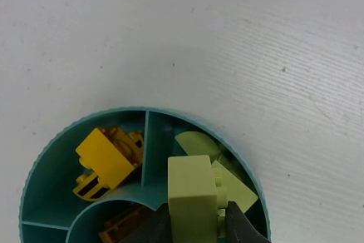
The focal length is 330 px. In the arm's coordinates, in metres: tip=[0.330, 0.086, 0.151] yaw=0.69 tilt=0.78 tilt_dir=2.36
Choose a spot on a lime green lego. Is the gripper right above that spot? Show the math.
Lime green lego: at (192, 202)
Going straight down, the gripper lands at: (200, 209)
Error right in the image: about -0.001 m
Error up in the image: about 0.006 m
Image right, in the arm's axes = (cos(yaw), sin(yaw)) = (cos(0.69), sin(0.69)) = (0.771, 0.637)
Image up, in the arm's axes = (-sin(yaw), cos(yaw)) = (-0.637, 0.771)
Move = error right * image right + error up * image up = -0.001 * (0.771, 0.637) + 0.006 * (-0.637, 0.771) = (-0.005, 0.004) m
Target = tip + move = (0.330, 0.086) + (-0.005, 0.004) = (0.325, 0.090) m
Length of the move = sqrt((-0.005)^2 + 0.004^2) = 0.006 m
Lined up (within 0.02 m)? 0.006 < 0.02, so yes
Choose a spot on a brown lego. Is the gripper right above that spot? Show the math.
Brown lego: at (120, 226)
Going straight down, the gripper lands at: (200, 209)
Error right in the image: about -0.050 m
Error up in the image: about -0.017 m
Image right, in the arm's axes = (cos(yaw), sin(yaw)) = (cos(0.69), sin(0.69)) = (0.771, 0.637)
Image up, in the arm's axes = (-sin(yaw), cos(yaw)) = (-0.637, 0.771)
Move = error right * image right + error up * image up = -0.050 * (0.771, 0.637) + (-0.017) * (-0.637, 0.771) = (-0.028, -0.045) m
Target = tip + move = (0.330, 0.086) + (-0.028, -0.045) = (0.302, 0.041) m
Length of the move = sqrt((-0.028)^2 + (-0.045)^2) = 0.053 m
Lined up (within 0.02 m)? 0.053 >= 0.02, so no
